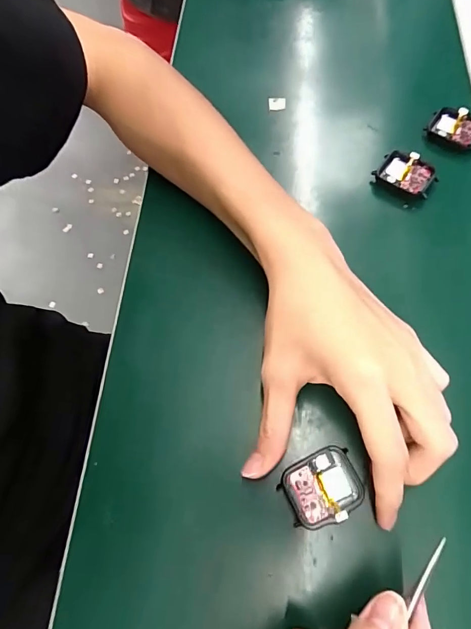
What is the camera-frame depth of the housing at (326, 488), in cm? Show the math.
Opposite edges: (291, 506), (357, 473)
Real span across the line of sight ≈ 4.5 cm
Apparent span = sqrt((357 - 291)^2 + (506 - 473)^2) = 74 px
Focal length ≈ 390 px
Depth = focal length * real span / apparent span = 390 * 4.5 / 74 = 23.7 cm
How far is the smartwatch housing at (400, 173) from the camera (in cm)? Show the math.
Opposite edges: (383, 161), (431, 187)
Real span across the line of sight ≈ 4.6 cm
Apparent span = sqrt((431 - 383)^2 + (187 - 161)^2) = 55 px
Depth = focal length * real span / apparent span = 390 * 4.6 / 55 = 32.6 cm
